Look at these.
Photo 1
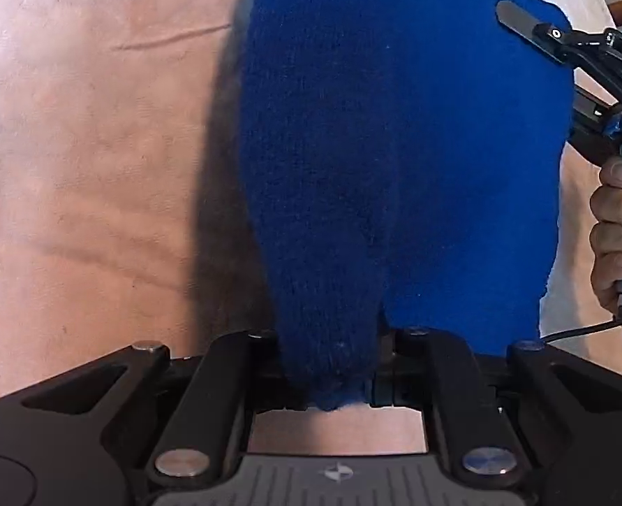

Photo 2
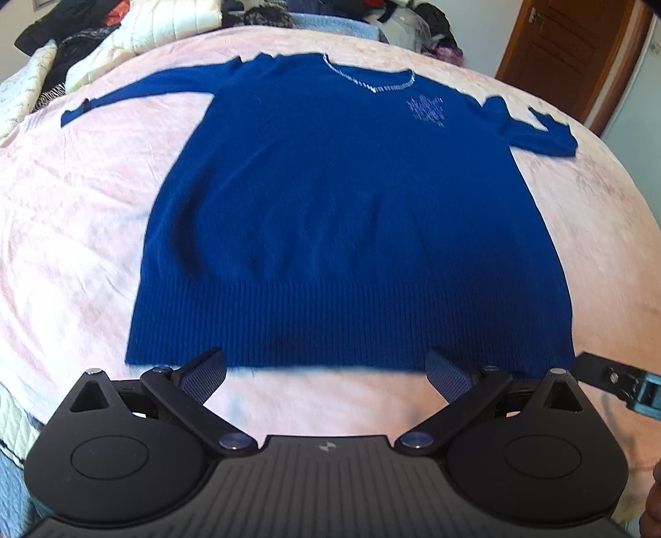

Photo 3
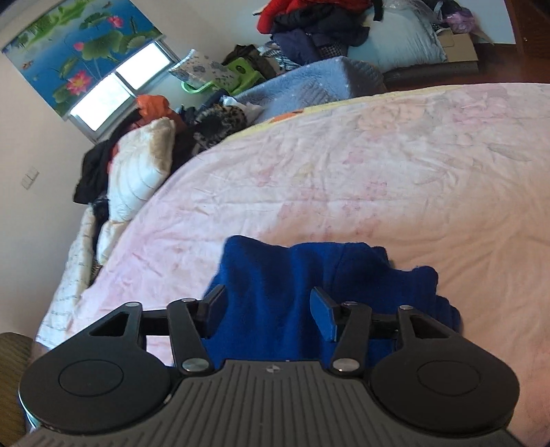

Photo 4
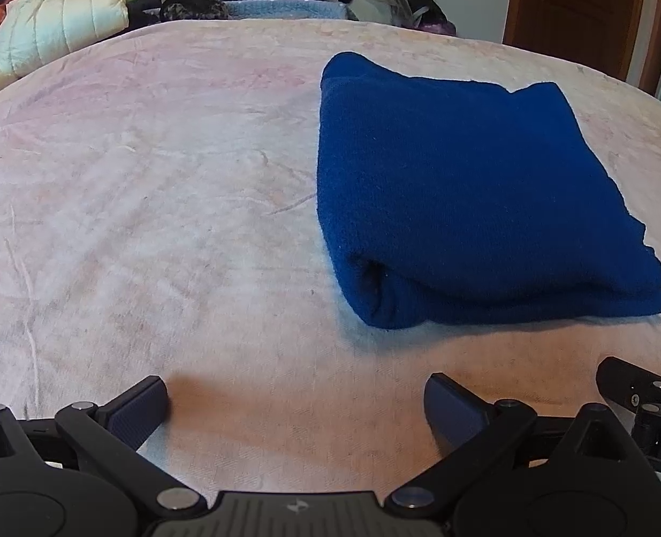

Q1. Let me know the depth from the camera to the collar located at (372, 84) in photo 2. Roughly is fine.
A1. 0.44 metres from the camera.

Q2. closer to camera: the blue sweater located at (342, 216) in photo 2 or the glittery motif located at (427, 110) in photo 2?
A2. The blue sweater, it seems.

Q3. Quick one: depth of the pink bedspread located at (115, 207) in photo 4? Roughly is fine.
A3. The pink bedspread located at (115, 207) in photo 4 sits about 0.21 metres away.

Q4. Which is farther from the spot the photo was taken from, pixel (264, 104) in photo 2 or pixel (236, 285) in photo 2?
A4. The more distant is pixel (264, 104) in photo 2.

